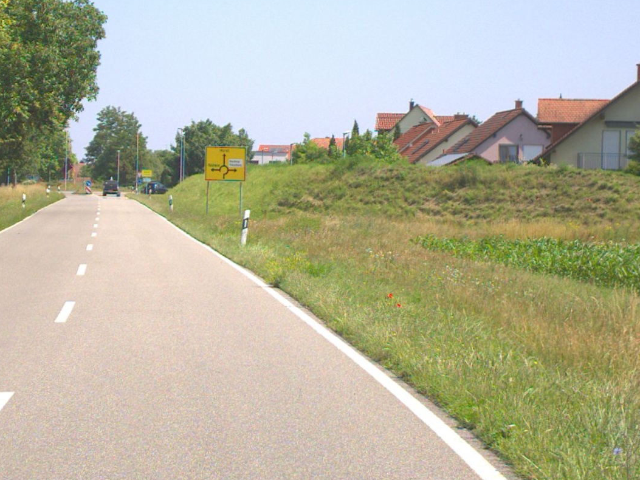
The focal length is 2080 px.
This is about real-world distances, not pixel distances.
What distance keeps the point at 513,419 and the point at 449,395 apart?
8.55ft

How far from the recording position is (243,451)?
11912 mm

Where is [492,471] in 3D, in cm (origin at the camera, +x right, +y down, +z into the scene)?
(92, 122, 1116)

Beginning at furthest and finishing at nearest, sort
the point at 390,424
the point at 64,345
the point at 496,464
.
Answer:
1. the point at 64,345
2. the point at 390,424
3. the point at 496,464

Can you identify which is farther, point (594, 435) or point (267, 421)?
point (267, 421)

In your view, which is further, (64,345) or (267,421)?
(64,345)

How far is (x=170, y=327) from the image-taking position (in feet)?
73.0

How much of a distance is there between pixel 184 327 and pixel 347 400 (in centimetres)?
759

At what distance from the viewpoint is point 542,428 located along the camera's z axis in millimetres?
11679

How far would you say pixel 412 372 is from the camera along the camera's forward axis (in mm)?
17060

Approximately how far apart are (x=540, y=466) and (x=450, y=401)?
3809mm

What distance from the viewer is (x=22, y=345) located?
19.7 metres

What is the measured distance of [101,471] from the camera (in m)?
11.1

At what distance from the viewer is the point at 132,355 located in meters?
18.8

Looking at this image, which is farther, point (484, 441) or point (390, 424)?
point (390, 424)

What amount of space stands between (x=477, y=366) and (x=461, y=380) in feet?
0.51

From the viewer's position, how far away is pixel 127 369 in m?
17.3

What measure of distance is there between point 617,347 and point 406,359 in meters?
1.81

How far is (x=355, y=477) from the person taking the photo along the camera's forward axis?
430 inches

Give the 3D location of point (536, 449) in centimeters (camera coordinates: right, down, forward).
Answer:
(117, 112, 1127)

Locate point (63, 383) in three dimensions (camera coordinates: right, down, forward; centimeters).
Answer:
(-199, 110, 1609)

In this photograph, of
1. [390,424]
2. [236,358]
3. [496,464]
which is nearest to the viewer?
[496,464]

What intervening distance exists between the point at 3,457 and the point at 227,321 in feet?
38.5
